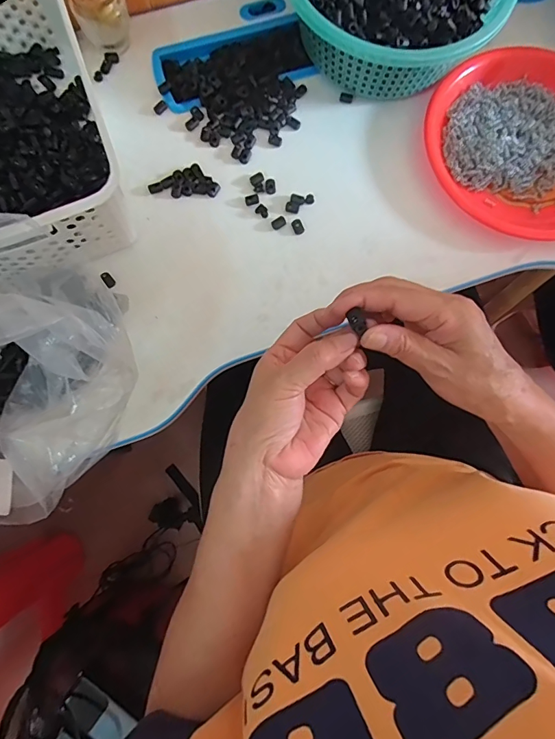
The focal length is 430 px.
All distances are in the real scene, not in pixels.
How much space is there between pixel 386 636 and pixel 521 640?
5.6cm

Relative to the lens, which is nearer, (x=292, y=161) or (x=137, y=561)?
(x=292, y=161)

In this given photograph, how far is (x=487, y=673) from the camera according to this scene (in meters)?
0.170

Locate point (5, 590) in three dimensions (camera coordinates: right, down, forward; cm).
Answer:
(-50.5, 40.9, 81.0)

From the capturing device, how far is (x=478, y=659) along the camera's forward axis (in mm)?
176

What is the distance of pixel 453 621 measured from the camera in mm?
196

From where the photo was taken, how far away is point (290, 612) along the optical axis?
0.823ft

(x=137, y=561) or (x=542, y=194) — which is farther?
(x=137, y=561)

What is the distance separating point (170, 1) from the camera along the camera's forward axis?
1.722ft

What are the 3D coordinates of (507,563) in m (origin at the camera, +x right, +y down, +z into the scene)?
(0.118, 0.100, 0.225)

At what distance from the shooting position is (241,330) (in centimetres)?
45.2

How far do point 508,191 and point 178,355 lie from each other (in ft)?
1.318

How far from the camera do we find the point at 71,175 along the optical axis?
45.1 centimetres

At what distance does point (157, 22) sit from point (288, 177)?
287mm

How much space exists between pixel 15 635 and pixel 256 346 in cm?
105.3

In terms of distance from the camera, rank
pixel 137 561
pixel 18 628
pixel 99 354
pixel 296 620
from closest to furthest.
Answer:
1. pixel 296 620
2. pixel 99 354
3. pixel 137 561
4. pixel 18 628

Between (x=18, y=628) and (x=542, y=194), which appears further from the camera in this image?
(x=18, y=628)

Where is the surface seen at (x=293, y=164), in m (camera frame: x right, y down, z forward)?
(0.018, -0.230, 0.476)

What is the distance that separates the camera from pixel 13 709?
0.665 meters

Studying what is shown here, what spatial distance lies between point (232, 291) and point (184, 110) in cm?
22.7

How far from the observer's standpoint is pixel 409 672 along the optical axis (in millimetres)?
183

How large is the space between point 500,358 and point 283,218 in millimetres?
281

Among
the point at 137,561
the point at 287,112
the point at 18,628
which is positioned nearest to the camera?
the point at 287,112
